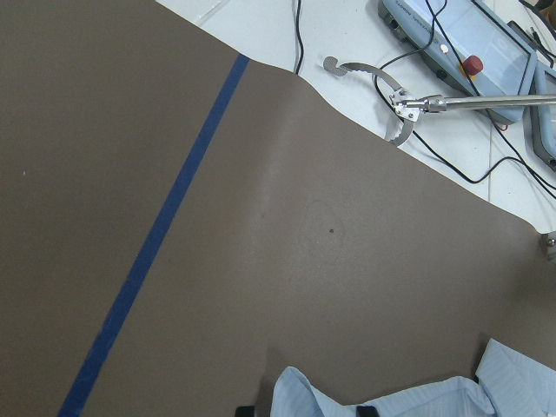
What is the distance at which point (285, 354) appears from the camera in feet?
0.887

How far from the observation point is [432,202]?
385mm

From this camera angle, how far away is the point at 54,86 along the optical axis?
26.7 cm

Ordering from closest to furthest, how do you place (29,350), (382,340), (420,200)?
(29,350), (382,340), (420,200)

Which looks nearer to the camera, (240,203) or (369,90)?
(240,203)

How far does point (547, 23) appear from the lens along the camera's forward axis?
36.50 inches

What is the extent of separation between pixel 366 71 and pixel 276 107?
0.935 ft

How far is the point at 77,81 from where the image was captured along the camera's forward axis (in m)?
0.275

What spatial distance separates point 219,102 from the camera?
32.0 cm

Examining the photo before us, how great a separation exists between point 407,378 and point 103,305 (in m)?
0.223

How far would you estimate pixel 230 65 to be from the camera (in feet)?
1.108

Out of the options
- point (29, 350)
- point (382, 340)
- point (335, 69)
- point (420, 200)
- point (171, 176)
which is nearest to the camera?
point (29, 350)

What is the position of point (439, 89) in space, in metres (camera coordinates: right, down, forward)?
(0.254, -0.191, 0.638)

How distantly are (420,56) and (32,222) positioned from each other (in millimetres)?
609

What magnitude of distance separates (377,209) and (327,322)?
114 mm

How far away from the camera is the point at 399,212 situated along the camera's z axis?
1.189 ft

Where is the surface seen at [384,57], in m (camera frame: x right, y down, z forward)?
(0.159, -0.230, 0.605)

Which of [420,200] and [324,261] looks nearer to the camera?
[324,261]

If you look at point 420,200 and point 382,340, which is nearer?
point 382,340

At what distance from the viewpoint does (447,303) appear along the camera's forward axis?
0.348 meters

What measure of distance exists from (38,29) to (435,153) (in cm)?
49.6

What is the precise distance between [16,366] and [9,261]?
0.056m

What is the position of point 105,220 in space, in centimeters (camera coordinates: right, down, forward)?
(-10.8, 0.6, 25.1)
